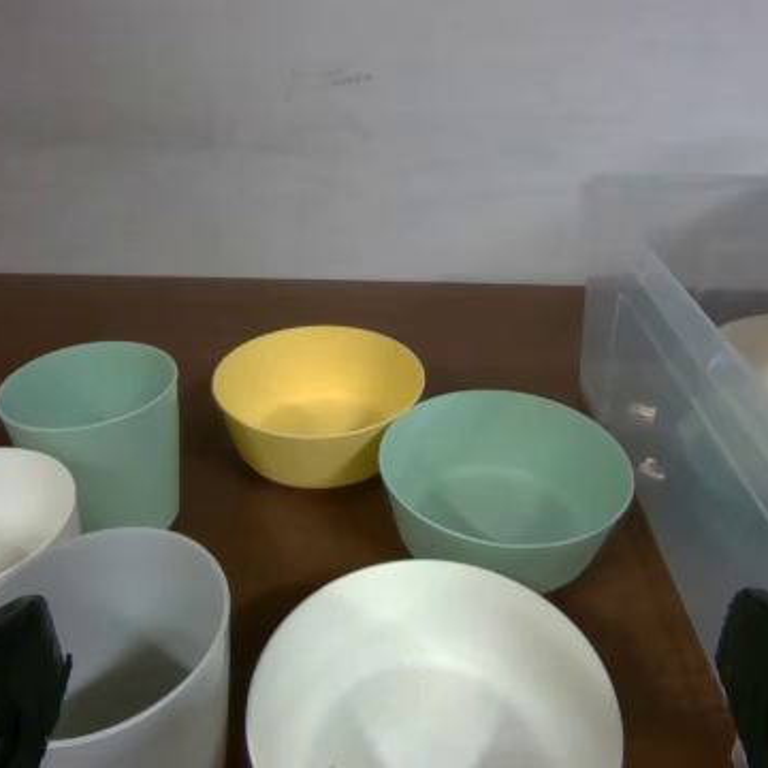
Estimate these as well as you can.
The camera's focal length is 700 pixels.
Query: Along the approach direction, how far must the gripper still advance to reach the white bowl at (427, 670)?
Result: Approx. 12.6 cm
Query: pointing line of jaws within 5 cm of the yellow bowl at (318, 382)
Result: No
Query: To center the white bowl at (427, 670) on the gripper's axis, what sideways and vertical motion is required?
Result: Right by 1.2 cm, down by 15.0 cm
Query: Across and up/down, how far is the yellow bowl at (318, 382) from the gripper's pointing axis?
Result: Left by 5.2 cm, down by 12.3 cm
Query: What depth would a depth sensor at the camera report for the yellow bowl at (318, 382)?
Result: Approx. 44.7 cm
